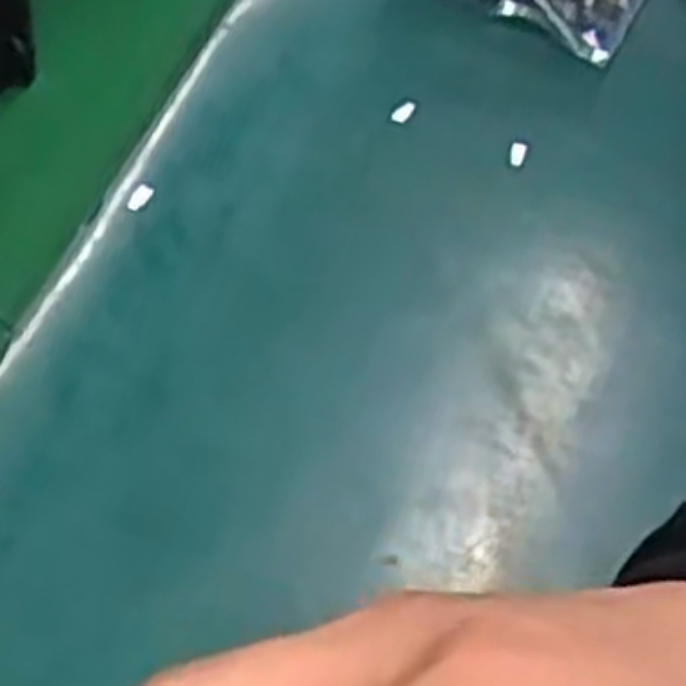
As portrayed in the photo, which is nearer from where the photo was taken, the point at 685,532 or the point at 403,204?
the point at 685,532

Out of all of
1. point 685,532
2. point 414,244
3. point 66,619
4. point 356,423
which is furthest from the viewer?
point 414,244

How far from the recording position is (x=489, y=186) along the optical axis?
0.505 metres

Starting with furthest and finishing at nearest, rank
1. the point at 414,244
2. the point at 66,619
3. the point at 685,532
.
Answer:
the point at 414,244, the point at 66,619, the point at 685,532

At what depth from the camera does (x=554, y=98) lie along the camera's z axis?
0.527 metres

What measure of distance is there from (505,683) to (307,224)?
0.884 feet

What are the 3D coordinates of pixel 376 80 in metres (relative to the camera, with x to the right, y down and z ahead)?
(0.013, -0.101, 0.519)

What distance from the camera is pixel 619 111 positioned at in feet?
1.732

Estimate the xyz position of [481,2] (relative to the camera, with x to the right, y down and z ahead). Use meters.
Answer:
(0.056, -0.137, 0.545)

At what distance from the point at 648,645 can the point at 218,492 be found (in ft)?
0.611

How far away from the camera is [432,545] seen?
0.419 m

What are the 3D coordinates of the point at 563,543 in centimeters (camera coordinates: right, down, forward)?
(6.8, 6.2, 42.4)

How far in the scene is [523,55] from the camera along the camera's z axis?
21.20 inches

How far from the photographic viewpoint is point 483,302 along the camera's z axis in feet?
1.555

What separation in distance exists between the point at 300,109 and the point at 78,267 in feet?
0.350

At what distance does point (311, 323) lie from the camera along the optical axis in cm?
45.9

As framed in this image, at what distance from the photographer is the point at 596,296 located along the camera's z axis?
0.486m

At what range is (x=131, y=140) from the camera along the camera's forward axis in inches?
20.63

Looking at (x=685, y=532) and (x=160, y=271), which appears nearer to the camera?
(x=685, y=532)

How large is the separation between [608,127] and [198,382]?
0.196 meters

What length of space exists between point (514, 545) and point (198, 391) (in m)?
0.110

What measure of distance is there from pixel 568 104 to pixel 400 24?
2.92 inches

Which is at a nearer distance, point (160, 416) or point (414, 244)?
point (160, 416)
